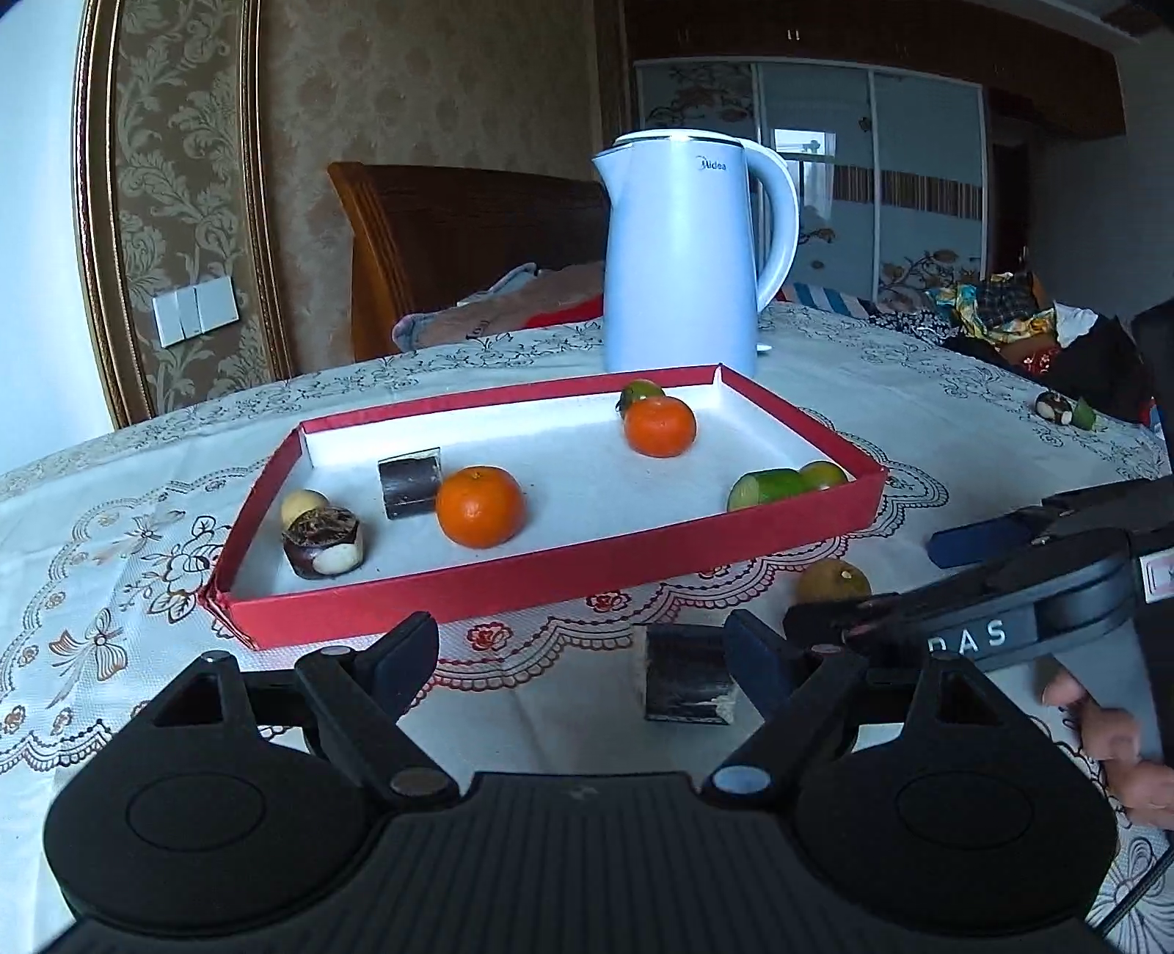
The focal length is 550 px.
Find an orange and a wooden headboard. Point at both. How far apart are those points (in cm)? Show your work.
Orange: at (478, 501), depth ≈ 25.0 cm
Wooden headboard: at (438, 233), depth ≈ 128.2 cm
Difference across the image ≈ 73.7 cm
Depth difference = 128.2 - 25.0 = 103.2 cm
Straight-line distance = √(difference across the image² + depth difference²) = √(73.7² + 103.2²) = 126.8 cm
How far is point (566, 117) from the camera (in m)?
2.086
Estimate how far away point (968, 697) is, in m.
0.072
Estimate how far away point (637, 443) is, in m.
0.334
